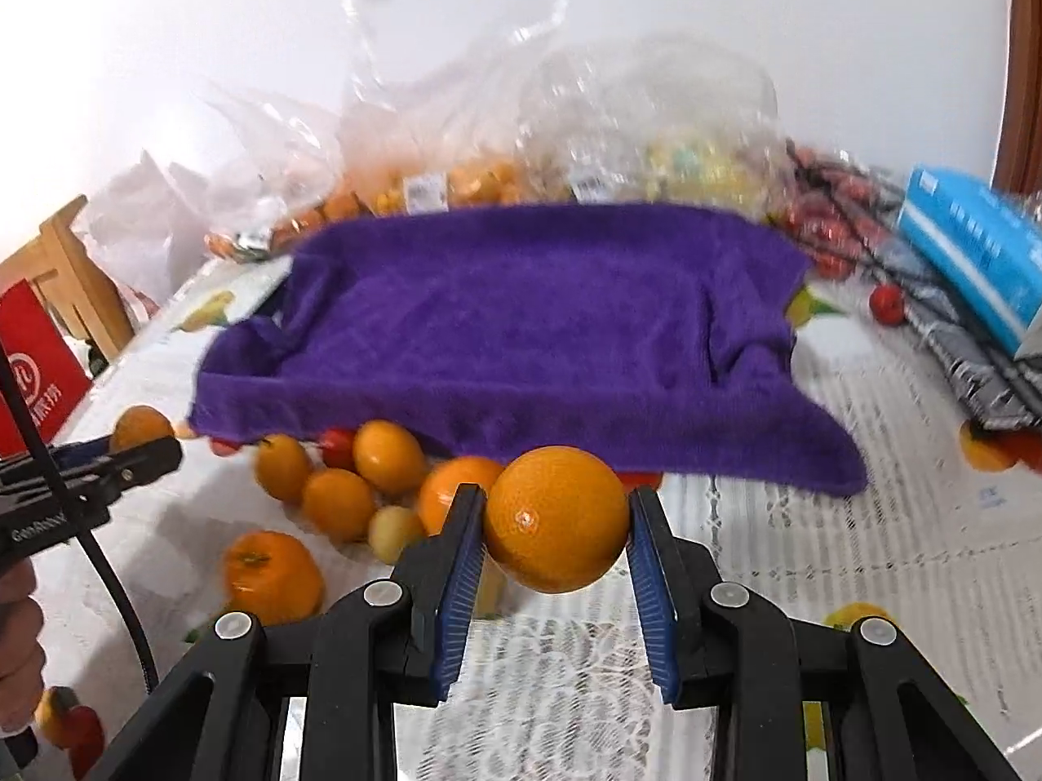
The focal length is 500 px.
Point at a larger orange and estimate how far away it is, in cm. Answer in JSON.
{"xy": [557, 507], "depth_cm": 10.3}
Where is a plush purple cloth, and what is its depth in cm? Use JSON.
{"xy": [635, 337], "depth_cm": 29.1}
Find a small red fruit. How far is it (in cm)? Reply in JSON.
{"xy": [884, 300], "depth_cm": 27.7}
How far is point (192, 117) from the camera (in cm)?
52.1
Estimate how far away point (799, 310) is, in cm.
29.9
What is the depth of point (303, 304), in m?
0.343
